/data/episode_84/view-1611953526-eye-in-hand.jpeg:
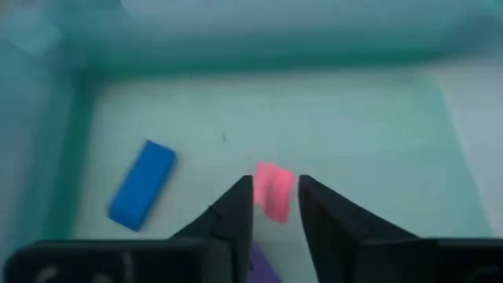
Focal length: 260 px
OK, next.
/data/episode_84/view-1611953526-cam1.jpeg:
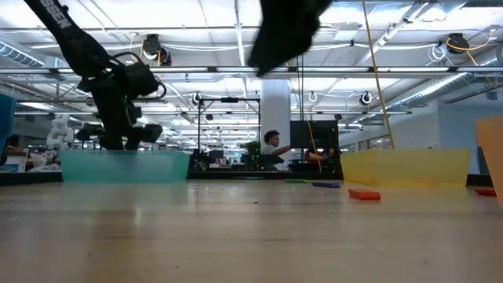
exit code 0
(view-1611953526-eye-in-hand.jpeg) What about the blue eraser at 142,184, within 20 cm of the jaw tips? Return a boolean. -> True
